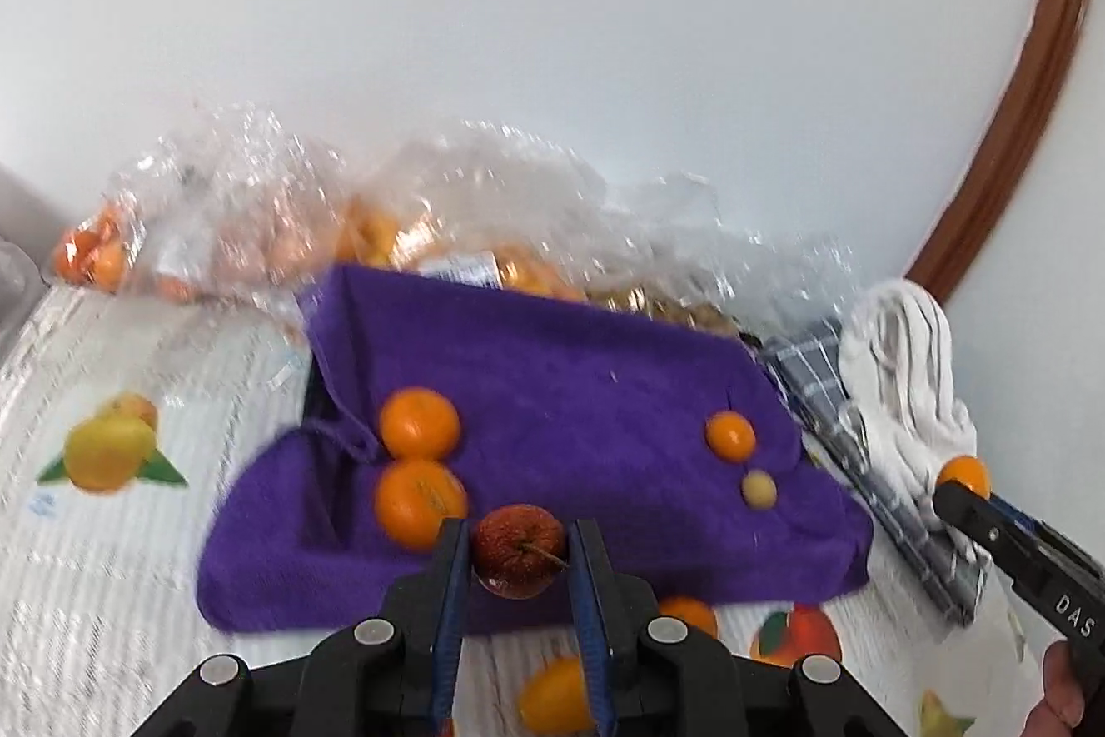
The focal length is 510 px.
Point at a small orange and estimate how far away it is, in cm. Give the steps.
Location: (416, 493)
Edge pixels: (384, 531), (449, 470)
Size in pixels = √((449 − 384)² + (531 − 470)²) = 89 px
Physical size ≈ 3.8 cm
Depth = focal length × physical size ÷ size in pixels = 510 × 3.8 ÷ 89 = 21.8 cm
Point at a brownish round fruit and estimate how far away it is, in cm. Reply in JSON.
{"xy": [518, 545], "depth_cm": 11.4}
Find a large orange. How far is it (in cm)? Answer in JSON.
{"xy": [958, 470], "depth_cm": 17.2}
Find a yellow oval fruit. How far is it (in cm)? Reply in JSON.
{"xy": [107, 451], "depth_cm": 19.7}
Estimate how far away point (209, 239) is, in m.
0.270
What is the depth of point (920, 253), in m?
0.545
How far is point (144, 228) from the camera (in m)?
0.251
